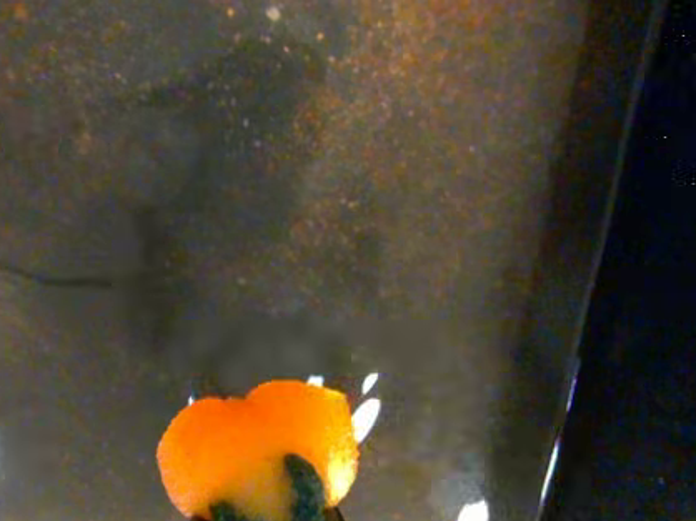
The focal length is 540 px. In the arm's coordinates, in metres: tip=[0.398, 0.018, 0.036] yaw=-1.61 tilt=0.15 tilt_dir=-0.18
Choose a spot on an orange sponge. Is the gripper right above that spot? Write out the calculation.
Orange sponge: pixel (257, 450)
Where the gripper would land: (266, 386)
Error right in the image ≈ -0.002 m
Error up in the image ≈ 0.013 m (measured in the arm's xy plane; from this camera angle, the point appears below the landing spot)
Image right, in the arm's axes = (cos(yaw), sin(yaw)) = (cos(-1.61), sin(-1.61)) = (-0.039, -0.999)
Image up, in the arm's axes = (-sin(yaw), cos(yaw)) = (0.999, -0.039)
Move = error right × image right + error up × image up = -0.002 × (-0.039, -0.999) + 0.013 × (0.999, -0.039) = (0.013, 0.001) m
New position = tip + move = (0.398, 0.018) + (0.013, 0.001) = (0.411, 0.019) m
Length of the move = √(0.013² + 0.001²) = 0.013 m
Lined up (within 0.02 m)? 0.013 < 0.02, so yes
